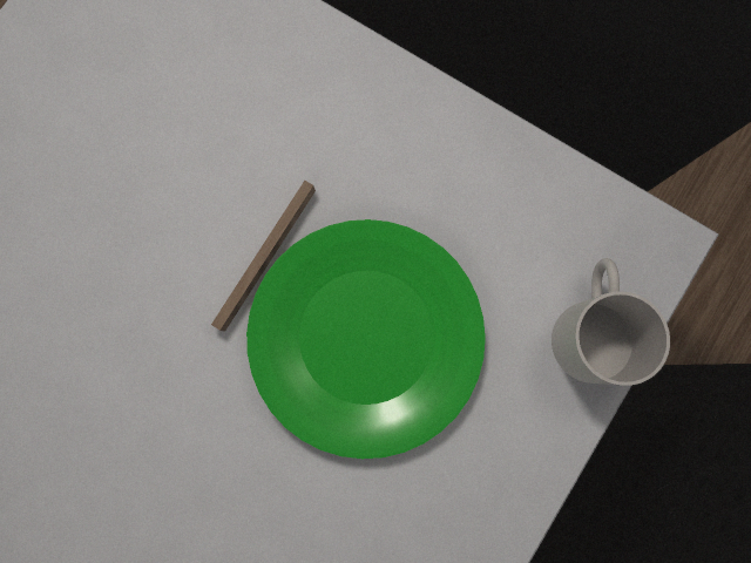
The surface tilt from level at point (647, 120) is 90 degrees.
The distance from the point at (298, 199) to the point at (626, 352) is 36.8 cm.
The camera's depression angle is 82 degrees.
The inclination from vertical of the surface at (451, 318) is 72 degrees.
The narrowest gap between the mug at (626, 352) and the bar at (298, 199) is 28.6 cm.
